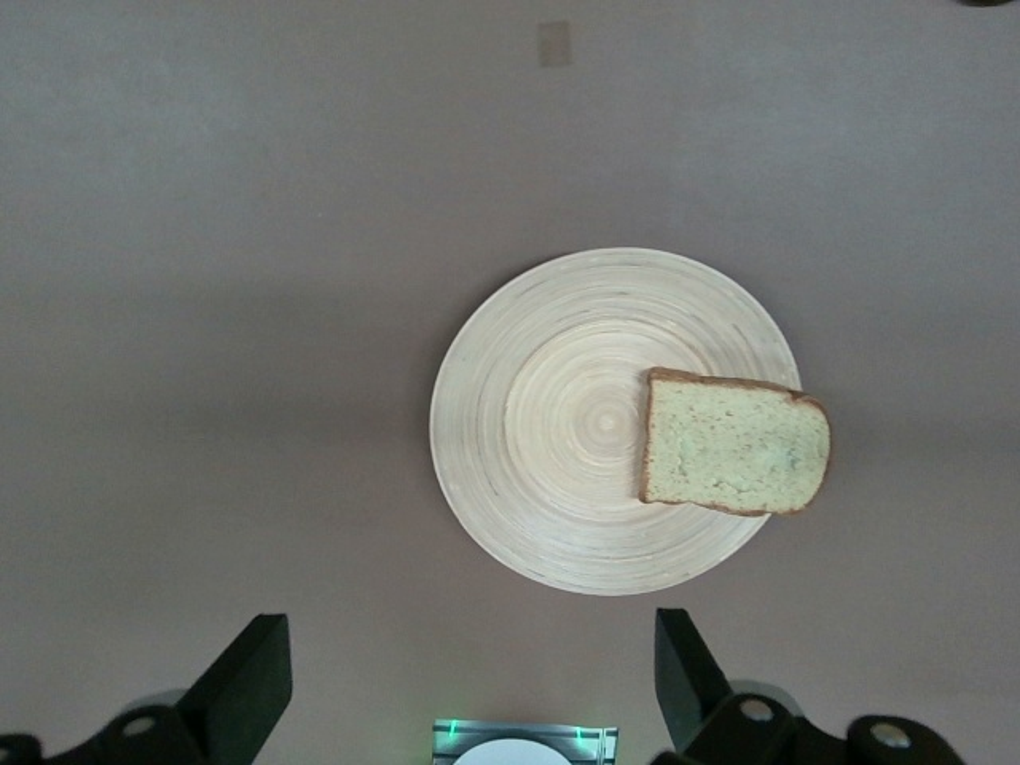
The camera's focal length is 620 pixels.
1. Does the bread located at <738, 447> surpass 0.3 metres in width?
no
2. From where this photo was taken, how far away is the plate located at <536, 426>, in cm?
53 centimetres
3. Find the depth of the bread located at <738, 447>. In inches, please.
19 inches
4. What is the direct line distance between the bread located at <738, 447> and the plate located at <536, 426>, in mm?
166 millimetres
